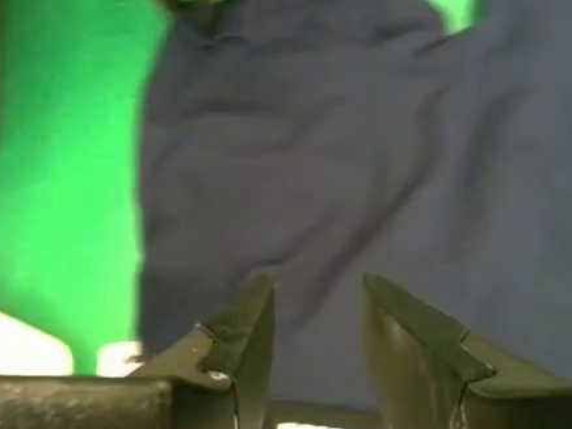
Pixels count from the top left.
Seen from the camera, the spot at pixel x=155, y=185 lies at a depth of 27.4 cm.
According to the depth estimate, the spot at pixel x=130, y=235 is 27.1 cm from the camera.
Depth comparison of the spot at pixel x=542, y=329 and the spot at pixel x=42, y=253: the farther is the spot at pixel x=42, y=253.
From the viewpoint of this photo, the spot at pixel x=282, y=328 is 25.0 cm away.
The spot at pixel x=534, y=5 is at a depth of 26.3 cm.
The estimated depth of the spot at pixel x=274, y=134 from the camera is 26.9 cm.
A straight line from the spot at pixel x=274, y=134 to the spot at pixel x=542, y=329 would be 18.8 cm long.
